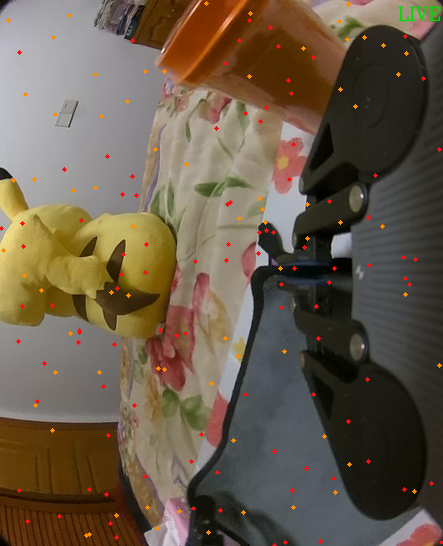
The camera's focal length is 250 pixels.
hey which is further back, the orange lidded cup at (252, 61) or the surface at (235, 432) The surface at (235, 432)
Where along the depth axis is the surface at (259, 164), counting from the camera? 26.0 cm
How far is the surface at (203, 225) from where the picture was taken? 36.0 cm
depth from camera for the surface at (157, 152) 57.4 cm
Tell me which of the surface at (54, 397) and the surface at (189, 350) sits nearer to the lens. The surface at (189, 350)
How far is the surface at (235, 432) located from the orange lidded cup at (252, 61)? 25.7 cm
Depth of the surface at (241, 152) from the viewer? 28.6 cm
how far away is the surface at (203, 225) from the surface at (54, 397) 168.8 cm
